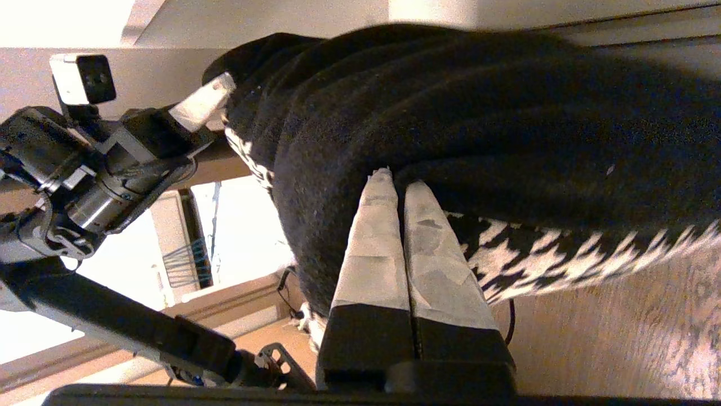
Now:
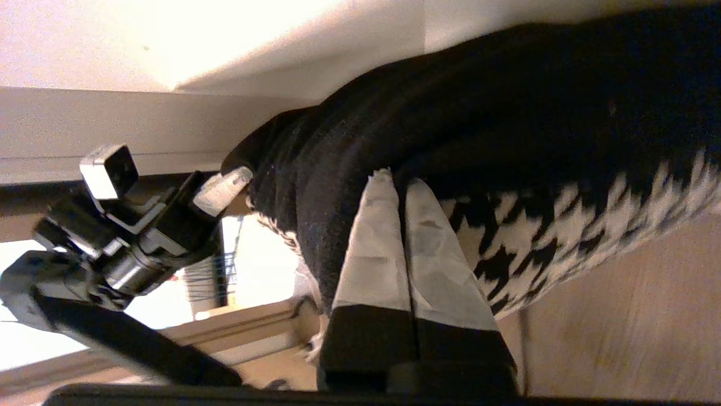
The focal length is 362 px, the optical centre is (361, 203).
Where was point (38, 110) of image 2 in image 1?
out of view
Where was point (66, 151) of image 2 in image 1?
[18, 103]
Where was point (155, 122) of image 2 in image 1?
[117, 72]
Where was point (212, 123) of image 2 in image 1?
[180, 73]
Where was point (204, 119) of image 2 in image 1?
[170, 70]
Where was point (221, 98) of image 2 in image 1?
[187, 47]
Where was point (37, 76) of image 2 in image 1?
out of view
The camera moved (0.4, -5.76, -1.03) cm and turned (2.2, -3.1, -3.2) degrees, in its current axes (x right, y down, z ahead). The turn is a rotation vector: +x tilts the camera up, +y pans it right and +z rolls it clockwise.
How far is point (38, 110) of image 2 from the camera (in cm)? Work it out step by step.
Same point in image 1: out of view, so can't triangulate
Depth ≈ 44.0 cm
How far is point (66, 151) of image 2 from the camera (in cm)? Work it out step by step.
Same point in image 1: (18, 103)
Lens distortion: small
With the camera's turn undone = (18, 103) rotated by (-2.2, 3.1, 3.2) degrees = (62, 105)
Shift in y = 105 - 151 = -46 px
Pixels from centre = 105 - 203 = -98 px
Depth = (focal length · move down - pixels from centre · move ahead) / shift = (362 · (-5.76) - (-98) · (-1.03)) / (-46) = (-2085.12 - 100.94) / (-46) = -2186.06 / (-46) = 47.5 cm
